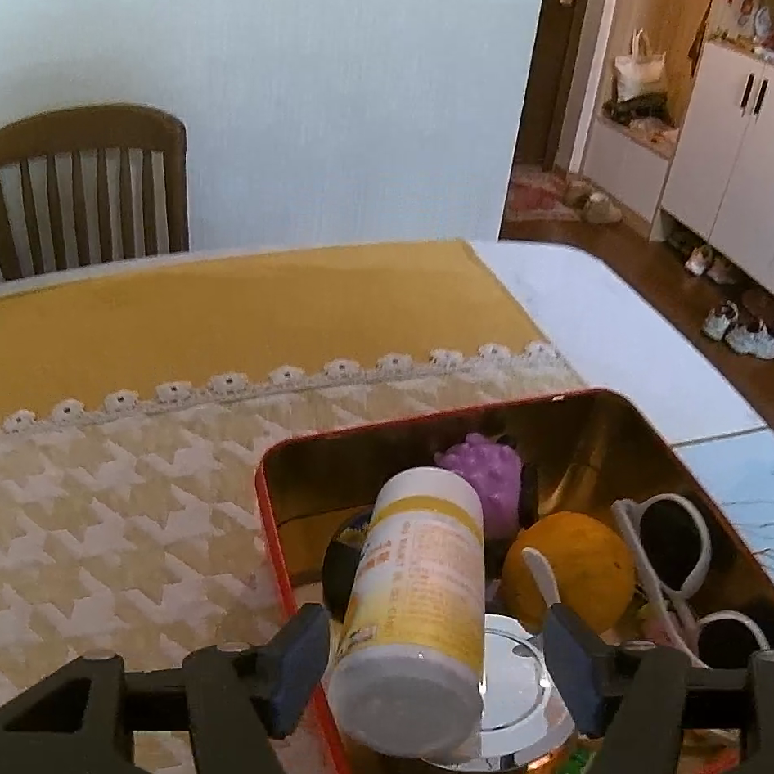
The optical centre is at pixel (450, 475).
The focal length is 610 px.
Relative to the camera, where is the white-and-yellow bottle? Axes are x right, y down, z forward; units are m.
(-0.007, 0.039, 0.169)
Assuming the axes x right, y down, z forward, what is the location of the purple knobbly ball in m relative to the camera?
(0.020, -0.001, 0.259)
Please state where the shiny round metal lid is relative to the camera as three numbers (x, y, z) in m, using axes x right, y down, z forward.
(0.024, 0.075, 0.195)
